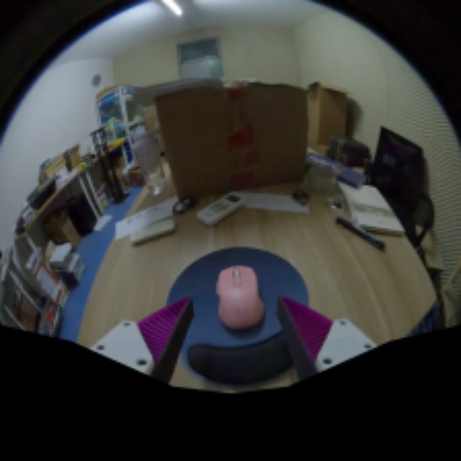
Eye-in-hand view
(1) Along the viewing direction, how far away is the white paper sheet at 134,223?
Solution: The camera is 465 mm from the white paper sheet at 134,223.
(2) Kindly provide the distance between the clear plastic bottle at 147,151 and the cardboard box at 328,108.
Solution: Looks like 2096 mm.
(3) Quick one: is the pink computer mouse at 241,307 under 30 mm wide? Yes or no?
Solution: No.
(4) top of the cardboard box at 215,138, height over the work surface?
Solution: It reaches 301 mm.
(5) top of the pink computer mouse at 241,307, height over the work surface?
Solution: Its top is 41 mm up.
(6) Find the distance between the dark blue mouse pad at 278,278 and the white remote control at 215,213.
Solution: Close to 223 mm.
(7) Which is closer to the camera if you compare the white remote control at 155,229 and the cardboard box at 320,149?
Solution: The white remote control, it seems.
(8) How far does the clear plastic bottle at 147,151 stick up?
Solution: It stands 203 mm high.
